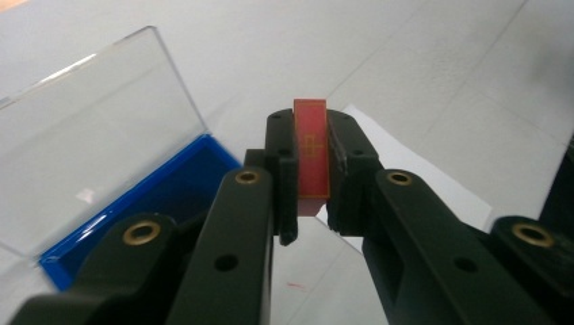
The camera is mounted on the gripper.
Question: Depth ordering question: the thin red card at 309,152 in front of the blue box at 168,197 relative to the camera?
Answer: yes

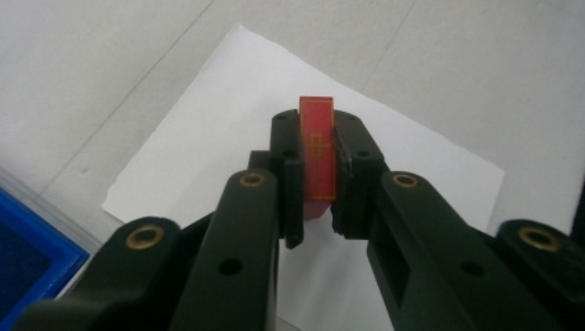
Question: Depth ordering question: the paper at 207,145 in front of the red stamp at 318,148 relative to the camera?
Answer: no

